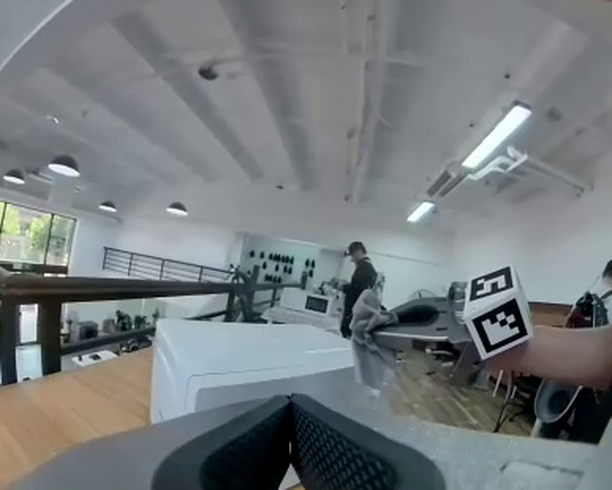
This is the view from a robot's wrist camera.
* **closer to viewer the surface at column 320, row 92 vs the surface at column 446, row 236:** the surface at column 320, row 92
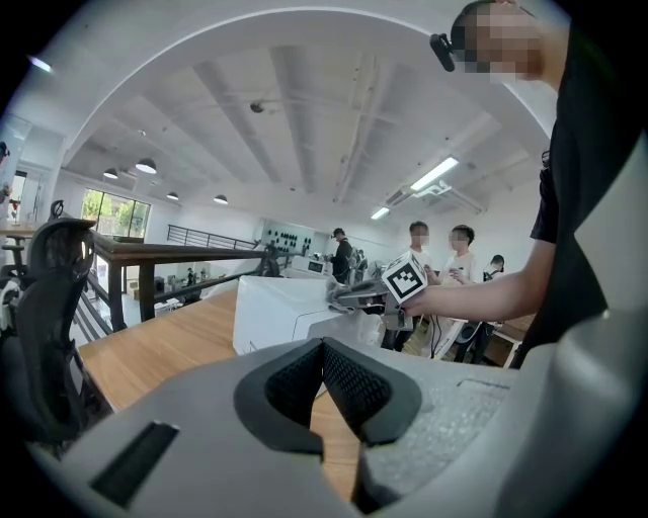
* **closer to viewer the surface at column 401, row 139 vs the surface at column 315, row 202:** the surface at column 401, row 139
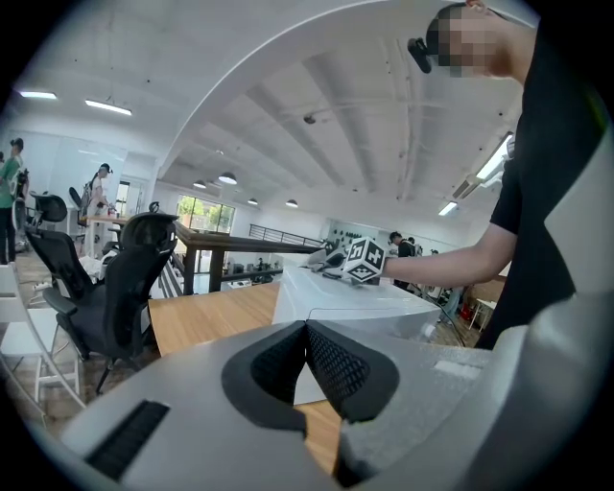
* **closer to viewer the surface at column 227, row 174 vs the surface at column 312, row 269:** the surface at column 312, row 269
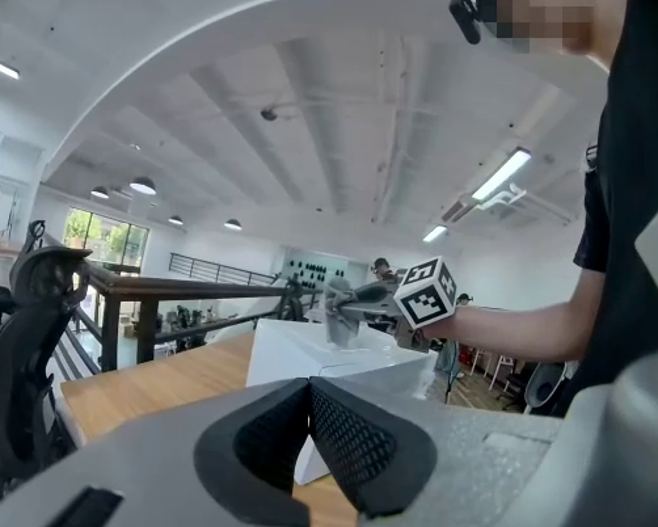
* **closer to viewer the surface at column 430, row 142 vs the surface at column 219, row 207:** the surface at column 430, row 142
